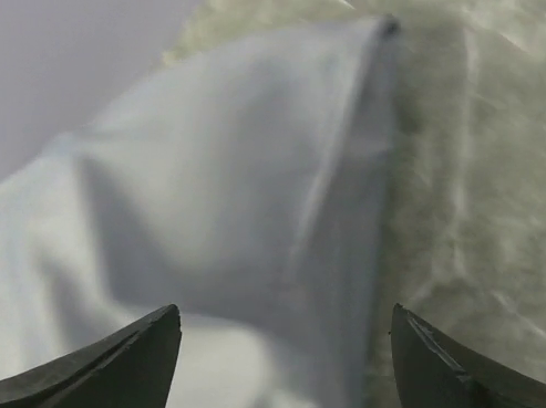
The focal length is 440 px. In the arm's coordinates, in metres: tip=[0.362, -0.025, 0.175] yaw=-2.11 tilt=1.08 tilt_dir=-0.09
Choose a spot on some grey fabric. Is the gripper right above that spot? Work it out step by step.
Grey fabric: pixel (219, 196)
Going straight down, the gripper lands at: (461, 300)
Gap right in the image ≈ -0.076 m
Gap up in the image ≈ 0.056 m
Image right, in the arm's axes = (cos(yaw), sin(yaw)) = (cos(-2.11), sin(-2.11)) = (-0.513, -0.858)
Image up, in the arm's axes = (-sin(yaw), cos(yaw)) = (0.858, -0.513)
Move = gap right × image right + gap up × image up = -0.076 × (-0.513, -0.858) + 0.056 × (0.858, -0.513) = (0.087, 0.036) m
New position = tip + move = (0.362, -0.025) + (0.087, 0.036) = (0.449, 0.011) m
Distance to move = √(0.087² + 0.036²) = 0.094 m
Lined up (within 0.02 m)? 0.094 ≥ 0.02, so no
